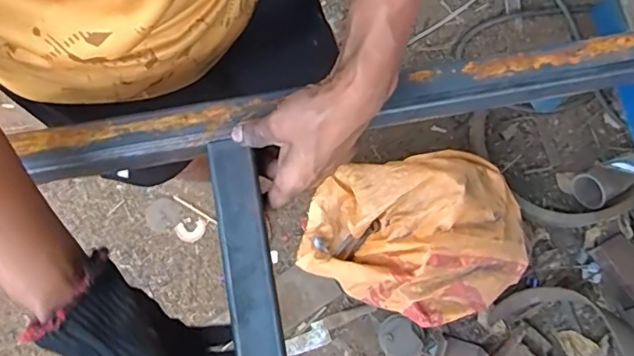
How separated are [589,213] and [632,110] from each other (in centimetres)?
67.9

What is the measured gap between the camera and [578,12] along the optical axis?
1.389 meters

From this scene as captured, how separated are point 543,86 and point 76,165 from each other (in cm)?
42.3

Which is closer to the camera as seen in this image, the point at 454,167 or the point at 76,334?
the point at 76,334

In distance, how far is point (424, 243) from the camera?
101.9cm

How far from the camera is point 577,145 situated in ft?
4.360

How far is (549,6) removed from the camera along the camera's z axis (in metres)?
1.420

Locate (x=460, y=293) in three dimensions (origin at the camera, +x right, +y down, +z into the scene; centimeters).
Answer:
(30.4, 24.6, 109.3)

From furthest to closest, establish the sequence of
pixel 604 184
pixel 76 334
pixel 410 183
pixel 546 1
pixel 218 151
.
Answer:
pixel 546 1
pixel 604 184
pixel 410 183
pixel 218 151
pixel 76 334

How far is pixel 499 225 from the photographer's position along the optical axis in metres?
1.081

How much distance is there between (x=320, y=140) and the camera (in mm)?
403

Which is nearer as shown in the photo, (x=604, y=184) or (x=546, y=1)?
(x=604, y=184)

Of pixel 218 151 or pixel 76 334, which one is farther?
pixel 218 151

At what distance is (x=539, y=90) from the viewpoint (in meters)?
0.474

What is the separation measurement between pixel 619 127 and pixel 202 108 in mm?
1258

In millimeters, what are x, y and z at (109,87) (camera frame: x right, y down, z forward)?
(-194, -85, 482)

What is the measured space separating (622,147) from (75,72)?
1.330 m

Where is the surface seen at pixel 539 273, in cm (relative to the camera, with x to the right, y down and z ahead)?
(54.3, 23.3, 125.5)

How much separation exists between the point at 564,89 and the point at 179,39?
355 millimetres

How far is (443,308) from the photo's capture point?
109.0 cm

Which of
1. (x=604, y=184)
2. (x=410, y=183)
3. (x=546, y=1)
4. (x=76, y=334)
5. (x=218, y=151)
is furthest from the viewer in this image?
(x=546, y=1)

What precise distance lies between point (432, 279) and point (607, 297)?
1.558ft

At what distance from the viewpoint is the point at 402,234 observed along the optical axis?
41.82 inches
